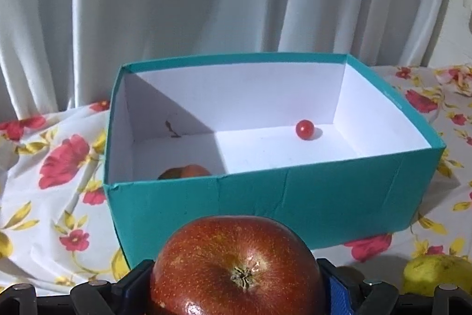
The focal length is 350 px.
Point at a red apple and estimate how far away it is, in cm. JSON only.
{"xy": [236, 285], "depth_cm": 10.2}
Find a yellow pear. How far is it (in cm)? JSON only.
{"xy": [424, 273], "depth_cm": 19.8}
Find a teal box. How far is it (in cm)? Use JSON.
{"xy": [226, 113], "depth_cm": 43.9}
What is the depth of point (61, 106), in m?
0.48
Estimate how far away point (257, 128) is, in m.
0.46
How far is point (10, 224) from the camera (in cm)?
32.6
